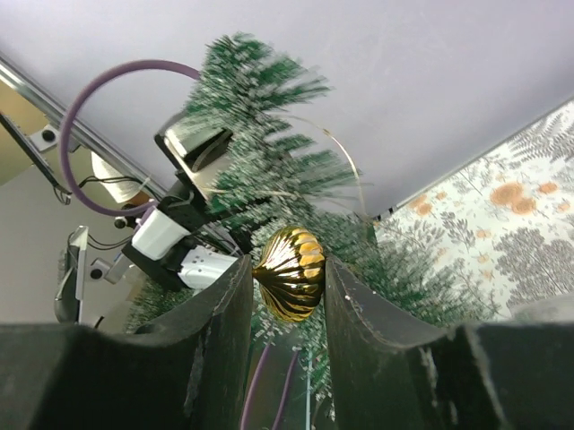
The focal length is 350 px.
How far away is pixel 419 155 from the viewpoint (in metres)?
0.726

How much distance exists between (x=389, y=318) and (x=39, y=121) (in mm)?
968

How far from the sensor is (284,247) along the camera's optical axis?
5.47 inches

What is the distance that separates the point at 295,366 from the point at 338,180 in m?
0.515

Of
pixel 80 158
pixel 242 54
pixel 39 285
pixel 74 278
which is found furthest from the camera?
pixel 39 285

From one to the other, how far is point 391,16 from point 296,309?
0.610 meters

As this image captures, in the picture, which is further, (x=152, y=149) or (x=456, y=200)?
(x=152, y=149)

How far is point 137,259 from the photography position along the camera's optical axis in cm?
58.5

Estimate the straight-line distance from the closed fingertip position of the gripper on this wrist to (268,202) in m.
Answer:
0.040

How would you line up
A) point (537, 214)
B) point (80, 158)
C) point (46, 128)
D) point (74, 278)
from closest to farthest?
1. point (537, 214)
2. point (74, 278)
3. point (46, 128)
4. point (80, 158)

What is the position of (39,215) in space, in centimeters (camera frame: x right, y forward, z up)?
(-158.3, 219.4, 2.1)

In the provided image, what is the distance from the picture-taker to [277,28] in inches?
23.88

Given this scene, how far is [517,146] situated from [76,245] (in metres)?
0.784

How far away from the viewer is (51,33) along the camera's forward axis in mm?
634

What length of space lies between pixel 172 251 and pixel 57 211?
2.154 meters

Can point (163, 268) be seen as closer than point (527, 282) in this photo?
No

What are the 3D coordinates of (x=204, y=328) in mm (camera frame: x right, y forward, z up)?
(-18, 74, -23)

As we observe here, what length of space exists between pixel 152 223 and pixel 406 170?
519 mm

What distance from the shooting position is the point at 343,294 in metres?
0.096

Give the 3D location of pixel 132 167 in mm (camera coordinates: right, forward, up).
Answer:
(-348, 769, 112)

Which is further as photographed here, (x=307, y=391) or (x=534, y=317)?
(x=307, y=391)

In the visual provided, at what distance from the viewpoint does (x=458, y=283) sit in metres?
0.488

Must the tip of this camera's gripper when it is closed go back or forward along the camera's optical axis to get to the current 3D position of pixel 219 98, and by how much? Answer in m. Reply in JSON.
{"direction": "forward", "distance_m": 0.029}

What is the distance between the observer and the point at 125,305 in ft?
7.147

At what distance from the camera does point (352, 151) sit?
0.732 metres

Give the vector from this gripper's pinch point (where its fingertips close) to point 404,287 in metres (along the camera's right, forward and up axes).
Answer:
(0.065, 0.045, -0.018)

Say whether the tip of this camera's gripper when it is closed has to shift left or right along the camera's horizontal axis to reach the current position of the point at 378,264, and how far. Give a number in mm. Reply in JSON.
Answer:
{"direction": "right", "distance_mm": 49}
